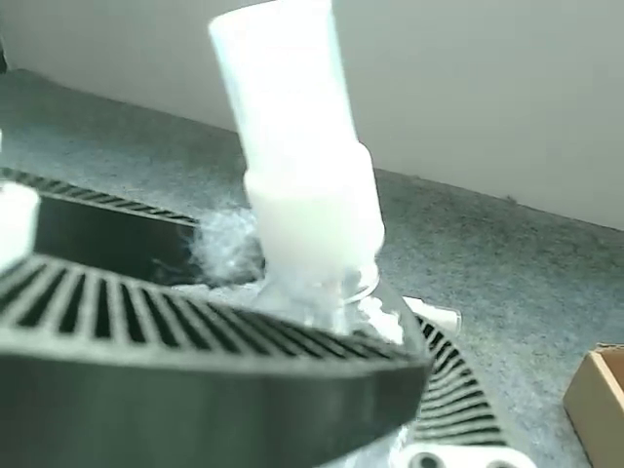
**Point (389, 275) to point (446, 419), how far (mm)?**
239 millimetres

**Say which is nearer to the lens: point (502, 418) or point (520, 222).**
point (502, 418)

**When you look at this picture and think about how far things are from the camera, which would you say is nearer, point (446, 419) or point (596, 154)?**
point (446, 419)

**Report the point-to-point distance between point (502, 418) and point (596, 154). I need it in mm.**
376 millimetres

